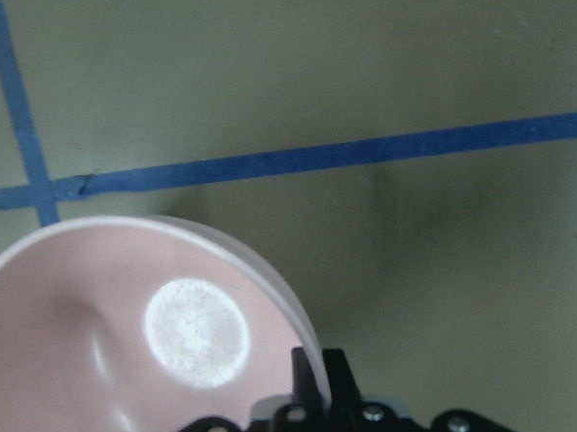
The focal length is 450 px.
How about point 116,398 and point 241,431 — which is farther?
point 116,398

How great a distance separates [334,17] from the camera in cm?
17.3

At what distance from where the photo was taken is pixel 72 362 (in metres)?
0.159

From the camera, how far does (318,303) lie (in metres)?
0.199

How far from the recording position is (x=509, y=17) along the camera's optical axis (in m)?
0.169

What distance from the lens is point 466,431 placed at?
0.103m

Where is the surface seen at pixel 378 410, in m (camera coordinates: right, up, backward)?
(0.023, -0.049, -0.114)

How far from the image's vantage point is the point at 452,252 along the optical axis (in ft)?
0.624

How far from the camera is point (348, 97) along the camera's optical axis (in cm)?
17.9

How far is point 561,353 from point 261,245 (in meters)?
0.139

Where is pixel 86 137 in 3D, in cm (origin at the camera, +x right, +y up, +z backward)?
(-8.6, 3.3, -19.0)

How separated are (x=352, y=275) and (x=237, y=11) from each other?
0.385 ft

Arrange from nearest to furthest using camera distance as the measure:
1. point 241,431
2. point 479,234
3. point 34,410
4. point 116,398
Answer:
1. point 241,431
2. point 34,410
3. point 116,398
4. point 479,234

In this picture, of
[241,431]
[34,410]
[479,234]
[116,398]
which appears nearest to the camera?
[241,431]

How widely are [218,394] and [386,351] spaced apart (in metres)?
0.077

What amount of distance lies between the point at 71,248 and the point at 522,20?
0.180 metres

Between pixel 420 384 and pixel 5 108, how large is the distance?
0.715 feet

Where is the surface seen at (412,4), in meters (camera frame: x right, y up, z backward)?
(0.046, 0.080, -0.170)

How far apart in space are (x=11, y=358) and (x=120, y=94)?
4.17 inches

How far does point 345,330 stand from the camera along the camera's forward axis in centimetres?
20.1

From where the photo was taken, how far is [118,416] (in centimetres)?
16.6

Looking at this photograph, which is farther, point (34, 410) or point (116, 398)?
point (116, 398)

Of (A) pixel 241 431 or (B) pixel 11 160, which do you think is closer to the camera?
(A) pixel 241 431
